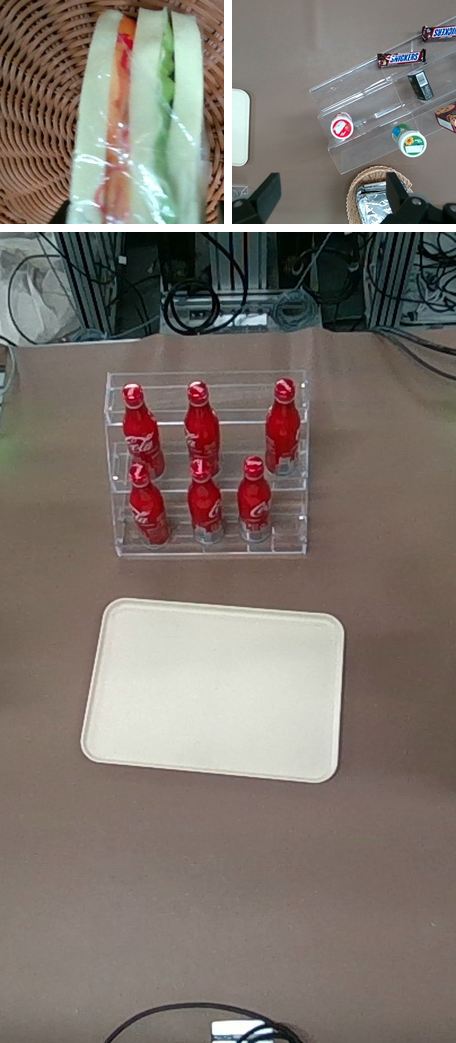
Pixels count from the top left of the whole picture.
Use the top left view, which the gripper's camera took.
Give the depth of the point at 178,137 relative to the camera. [millimeters] Answer: 137
The point at 21,91 is it farther from camera than the point at 123,126? Write 1 for yes and 0 for no. Answer: 1
What's the camera's distance to the sandwich @ 143,142? [millimeters] Answer: 136
